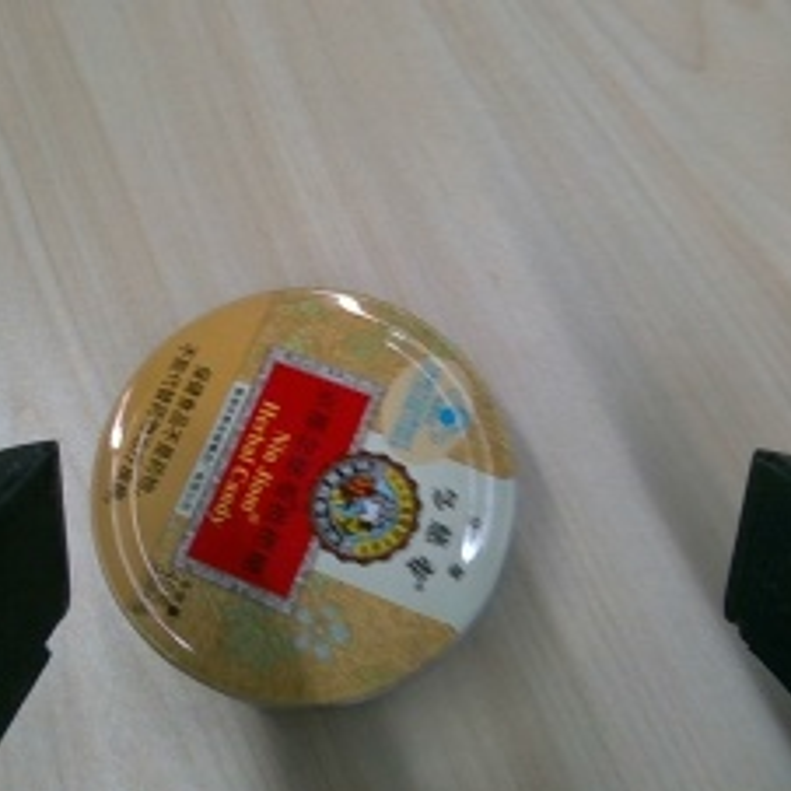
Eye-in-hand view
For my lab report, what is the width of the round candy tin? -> 2.7in.
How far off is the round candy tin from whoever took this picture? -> 4.9in.
